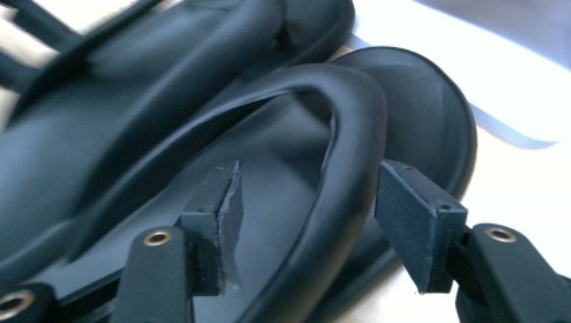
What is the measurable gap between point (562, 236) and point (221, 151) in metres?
0.180

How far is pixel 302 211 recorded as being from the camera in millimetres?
144

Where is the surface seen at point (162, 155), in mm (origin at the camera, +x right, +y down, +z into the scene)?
(-61, -3, 146)

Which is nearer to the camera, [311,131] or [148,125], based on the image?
[148,125]

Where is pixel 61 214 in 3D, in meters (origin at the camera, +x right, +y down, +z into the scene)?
(-0.107, 0.025, 0.139)

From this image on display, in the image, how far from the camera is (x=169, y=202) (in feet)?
0.496

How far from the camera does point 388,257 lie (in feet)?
0.386

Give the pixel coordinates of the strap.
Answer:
(353,135)

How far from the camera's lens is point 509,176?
159mm

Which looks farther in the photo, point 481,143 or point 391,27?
point 391,27

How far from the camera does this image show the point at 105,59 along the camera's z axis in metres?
0.167

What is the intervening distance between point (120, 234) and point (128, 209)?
0.49 inches

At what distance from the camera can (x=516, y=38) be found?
0.630 ft

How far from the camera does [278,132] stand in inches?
6.66

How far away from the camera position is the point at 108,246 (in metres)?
0.136

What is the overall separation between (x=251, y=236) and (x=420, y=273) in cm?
8.2

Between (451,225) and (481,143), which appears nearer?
(451,225)

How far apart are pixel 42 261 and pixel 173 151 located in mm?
72
